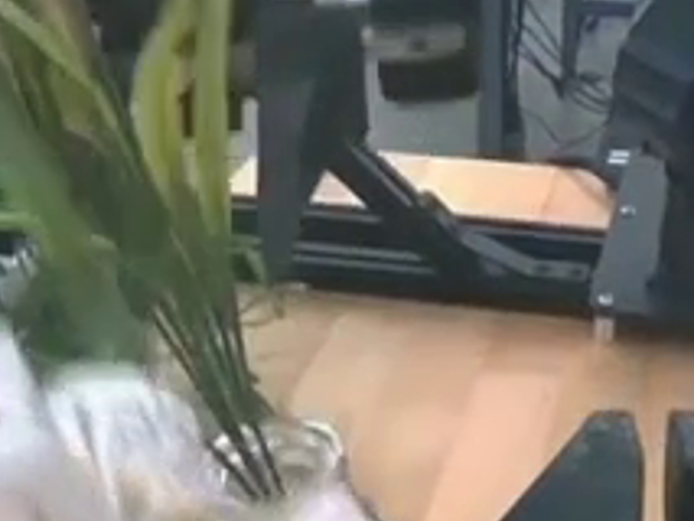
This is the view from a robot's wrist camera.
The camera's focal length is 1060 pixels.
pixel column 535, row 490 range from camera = 0.085 metres
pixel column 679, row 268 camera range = 0.572 metres
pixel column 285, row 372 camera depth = 0.584 metres
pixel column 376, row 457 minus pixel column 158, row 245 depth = 0.210 metres
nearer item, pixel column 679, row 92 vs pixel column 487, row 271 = Pixel column 679, row 92
